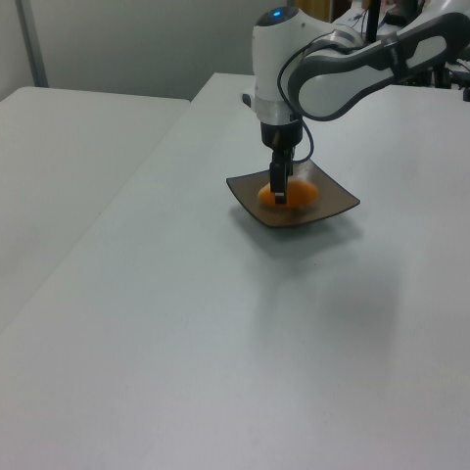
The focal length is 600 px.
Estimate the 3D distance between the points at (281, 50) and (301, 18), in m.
0.057
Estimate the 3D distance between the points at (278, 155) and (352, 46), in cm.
23.5
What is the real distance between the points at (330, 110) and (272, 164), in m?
0.197
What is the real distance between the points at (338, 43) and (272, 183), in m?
0.276
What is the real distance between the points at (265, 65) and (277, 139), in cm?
14.6
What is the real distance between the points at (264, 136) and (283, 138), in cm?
3.7
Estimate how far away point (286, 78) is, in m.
0.980
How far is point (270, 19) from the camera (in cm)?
94.5
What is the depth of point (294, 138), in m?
1.067
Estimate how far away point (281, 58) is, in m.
0.955
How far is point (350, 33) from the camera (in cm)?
94.6
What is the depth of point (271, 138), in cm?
107.0
